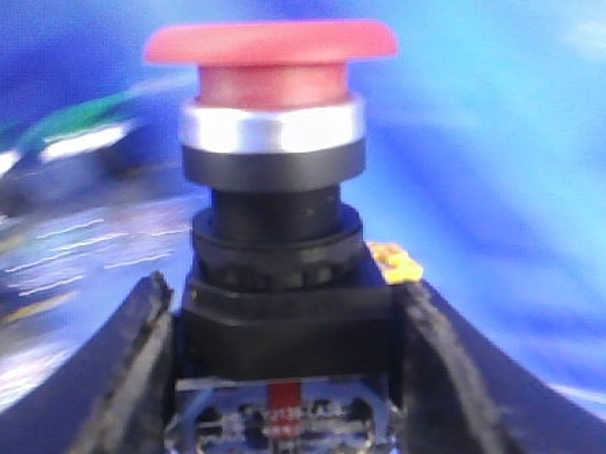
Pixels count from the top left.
Query: i need the depth for the spot at <216, 315>
Measure in centimeters. No need to be exact.
Result: about 10 cm
Query: Determine whether the spot at <382, 252> is positioned at a distance of less than 5.9 cm from the camera. (Y/N)
Result: N
Query: is the spot at <60, 55> closer than 40 cm to the camera
(Y/N)
Result: Y
Query: The spot at <579, 400> is how far from the camera in centimeters? No need to be exact.
Result: about 24 cm
Query: Tell me the distance from the viewpoint to the spot at <406, 274>. Measure in centimeters. No need to be exact.
Result: about 12 cm
Query: What's the range from the camera to the spot at <597, 340> in centimeters? No need to be exact.
Result: about 23 cm
Query: What is the depth value of the spot at <130, 259> in centimeters? No need to be exact.
Result: about 30 cm
